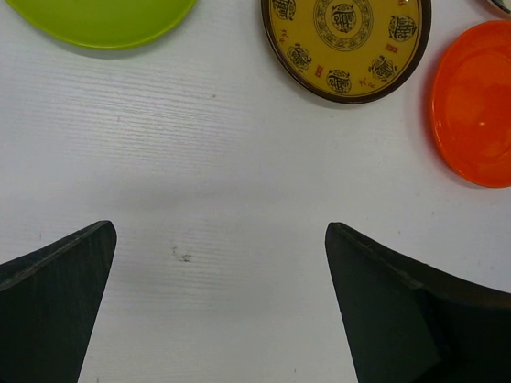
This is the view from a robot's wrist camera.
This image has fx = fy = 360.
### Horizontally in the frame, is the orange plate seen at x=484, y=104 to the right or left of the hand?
right

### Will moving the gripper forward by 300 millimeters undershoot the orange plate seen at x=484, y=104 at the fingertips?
no

